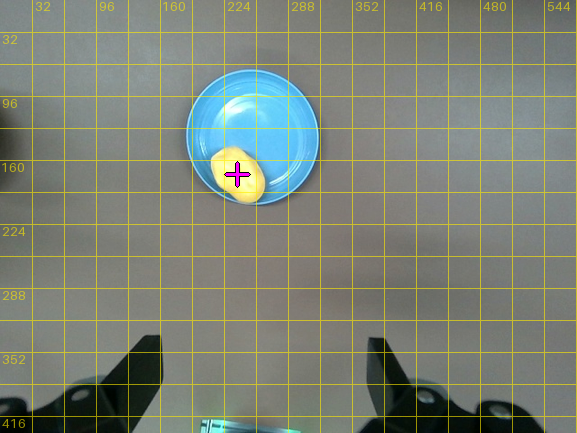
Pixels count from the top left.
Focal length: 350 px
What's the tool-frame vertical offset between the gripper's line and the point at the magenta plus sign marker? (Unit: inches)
Up by 3.2 inches
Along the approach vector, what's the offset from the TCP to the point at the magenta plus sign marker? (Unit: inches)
~14.0 inches
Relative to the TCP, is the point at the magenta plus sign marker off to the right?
No
